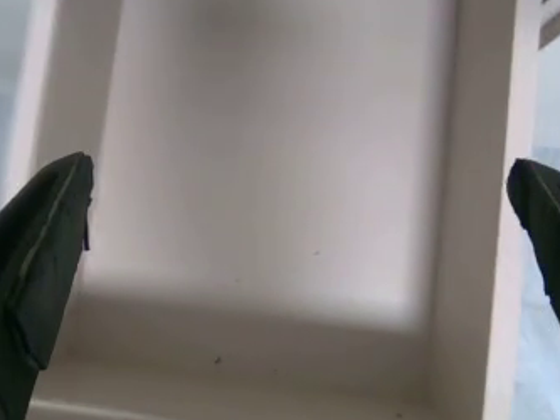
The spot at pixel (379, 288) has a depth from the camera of 20.2 inches.
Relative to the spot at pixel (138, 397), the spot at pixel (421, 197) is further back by 3.4 inches.
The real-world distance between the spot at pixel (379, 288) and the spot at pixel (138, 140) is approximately 10.3 inches.
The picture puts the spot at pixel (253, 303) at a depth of 20.2 inches.
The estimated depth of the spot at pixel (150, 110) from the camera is 20.1 inches.
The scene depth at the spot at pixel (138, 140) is 20.1 inches.
